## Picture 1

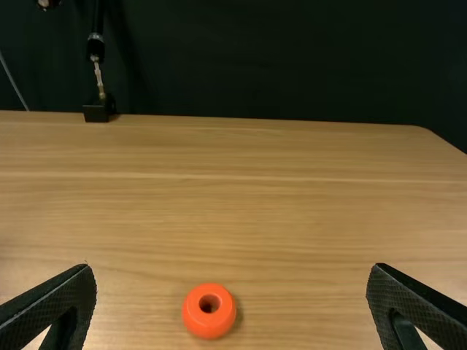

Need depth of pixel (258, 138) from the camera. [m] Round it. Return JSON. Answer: {"answer_m": 0.53}
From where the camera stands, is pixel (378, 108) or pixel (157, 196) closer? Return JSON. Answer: {"answer": "pixel (157, 196)"}
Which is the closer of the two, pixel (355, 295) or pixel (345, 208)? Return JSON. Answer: {"answer": "pixel (355, 295)"}
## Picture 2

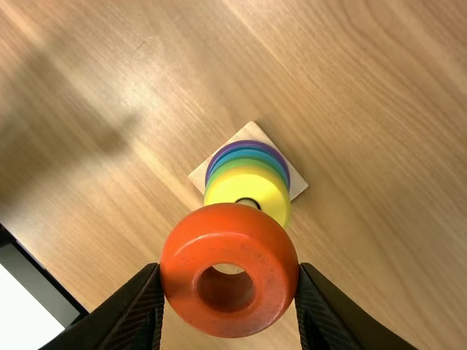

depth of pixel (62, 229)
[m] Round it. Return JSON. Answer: {"answer_m": 0.32}
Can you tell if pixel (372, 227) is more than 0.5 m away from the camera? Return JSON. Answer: {"answer": false}
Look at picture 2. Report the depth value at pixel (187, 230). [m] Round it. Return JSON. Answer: {"answer_m": 0.08}
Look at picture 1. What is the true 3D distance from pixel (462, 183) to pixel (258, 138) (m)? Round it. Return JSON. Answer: {"answer_m": 0.33}
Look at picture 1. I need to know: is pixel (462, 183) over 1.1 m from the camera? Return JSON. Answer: {"answer": false}
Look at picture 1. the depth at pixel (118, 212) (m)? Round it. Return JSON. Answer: {"answer_m": 0.34}
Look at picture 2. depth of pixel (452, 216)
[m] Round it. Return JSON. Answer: {"answer_m": 0.29}
